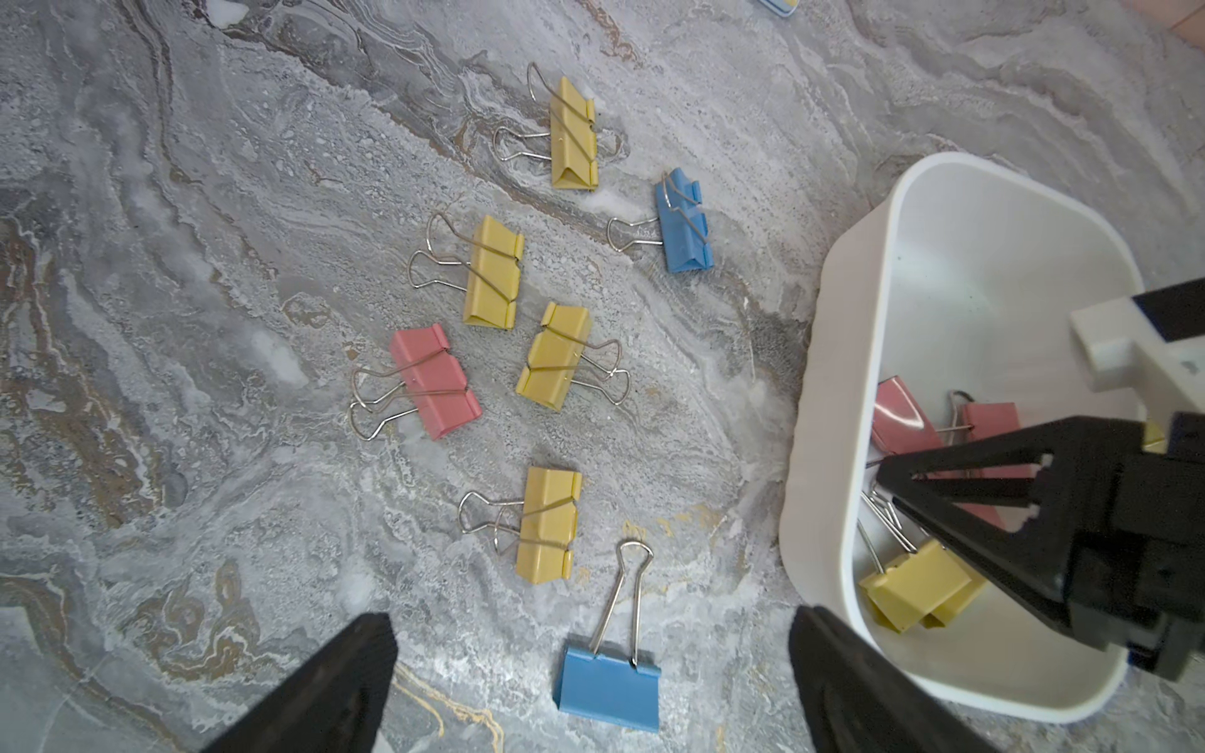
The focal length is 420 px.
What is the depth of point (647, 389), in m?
0.238
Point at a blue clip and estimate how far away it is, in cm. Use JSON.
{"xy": [604, 688], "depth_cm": 20.7}
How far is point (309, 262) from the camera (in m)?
0.214
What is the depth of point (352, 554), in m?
0.202
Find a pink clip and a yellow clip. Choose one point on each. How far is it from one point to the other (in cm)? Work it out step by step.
Pink clip: pixel (433, 372), depth ≈ 20.5 cm
Yellow clip: pixel (554, 487), depth ≈ 20.7 cm
Gap in the image plane ≈ 7.9 cm
Depth gap = 20.7 - 20.5 = 0.2 cm
Distance = sqrt(gap in the image plane^2 + depth gap^2) = sqrt(7.9^2 + 0.2^2) = 7.9 cm
